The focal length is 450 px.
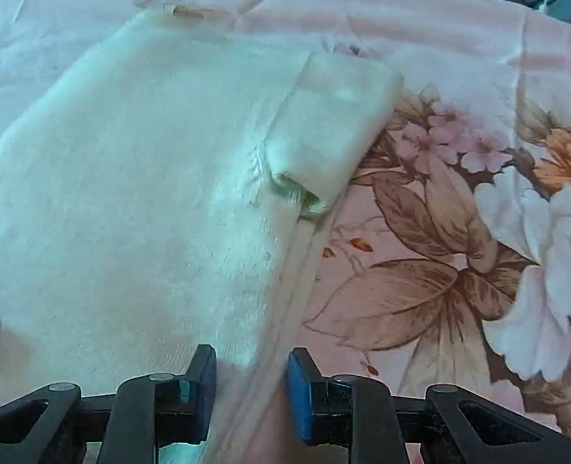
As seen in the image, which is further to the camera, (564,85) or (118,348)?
(564,85)

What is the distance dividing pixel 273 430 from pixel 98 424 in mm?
87

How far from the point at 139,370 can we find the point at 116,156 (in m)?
0.110

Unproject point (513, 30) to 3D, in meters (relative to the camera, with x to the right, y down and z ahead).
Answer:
(0.239, -0.209, 0.395)

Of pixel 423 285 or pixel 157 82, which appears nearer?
pixel 423 285

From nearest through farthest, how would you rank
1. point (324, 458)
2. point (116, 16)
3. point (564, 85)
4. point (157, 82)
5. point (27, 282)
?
point (324, 458)
point (27, 282)
point (157, 82)
point (564, 85)
point (116, 16)

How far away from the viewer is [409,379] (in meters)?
0.171

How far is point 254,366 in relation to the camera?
0.155 metres

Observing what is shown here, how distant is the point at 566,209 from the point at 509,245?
60 millimetres

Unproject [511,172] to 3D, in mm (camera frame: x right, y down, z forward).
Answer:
(141, -38, 257)

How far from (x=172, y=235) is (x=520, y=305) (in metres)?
0.162

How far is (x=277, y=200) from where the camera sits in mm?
185

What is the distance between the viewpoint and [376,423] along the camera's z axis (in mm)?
77

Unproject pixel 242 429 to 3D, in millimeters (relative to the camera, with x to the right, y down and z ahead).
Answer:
(-14, 67, 145)

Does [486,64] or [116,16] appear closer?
[486,64]

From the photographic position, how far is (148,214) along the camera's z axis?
0.186 metres

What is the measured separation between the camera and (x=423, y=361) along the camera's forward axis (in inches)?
6.94

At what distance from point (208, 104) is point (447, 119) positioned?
0.531ft

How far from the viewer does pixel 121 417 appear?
75mm

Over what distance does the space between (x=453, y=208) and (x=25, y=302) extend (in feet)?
0.707

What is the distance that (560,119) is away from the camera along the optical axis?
30.0 centimetres

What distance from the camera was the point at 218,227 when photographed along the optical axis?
0.594 ft

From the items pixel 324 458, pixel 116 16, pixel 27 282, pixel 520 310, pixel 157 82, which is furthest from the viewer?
pixel 116 16
